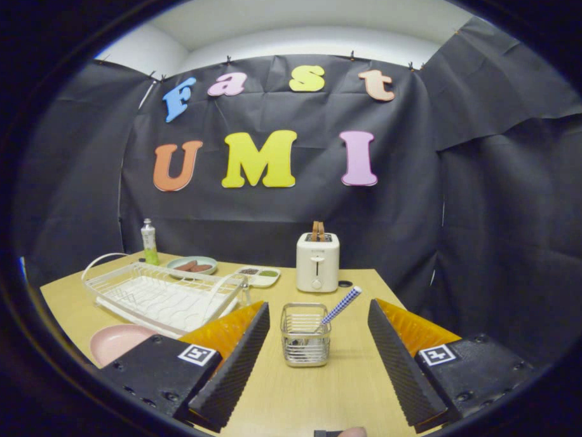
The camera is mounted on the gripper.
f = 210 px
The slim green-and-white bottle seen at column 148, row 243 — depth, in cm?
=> Estimated at 66.3 cm.
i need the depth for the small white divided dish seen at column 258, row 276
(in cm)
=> 67.9 cm from the camera.
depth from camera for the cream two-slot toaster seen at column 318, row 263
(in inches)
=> It's 21.2 in away.
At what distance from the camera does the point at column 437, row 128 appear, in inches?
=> 29.8 in.
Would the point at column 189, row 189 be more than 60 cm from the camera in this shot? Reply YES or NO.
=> YES.
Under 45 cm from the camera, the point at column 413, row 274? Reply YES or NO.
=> NO.
